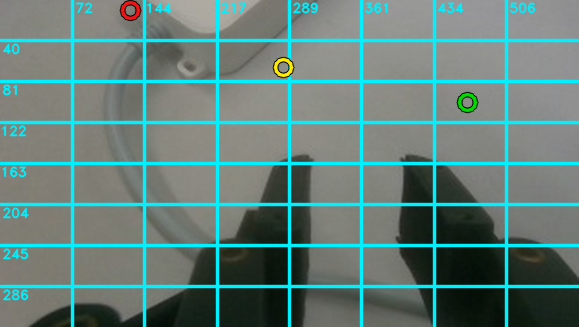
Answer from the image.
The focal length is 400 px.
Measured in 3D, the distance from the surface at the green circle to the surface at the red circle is 178 mm.
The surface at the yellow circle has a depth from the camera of 194 mm.
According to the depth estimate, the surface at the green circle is 179 mm from the camera.
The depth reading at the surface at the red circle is 218 mm.
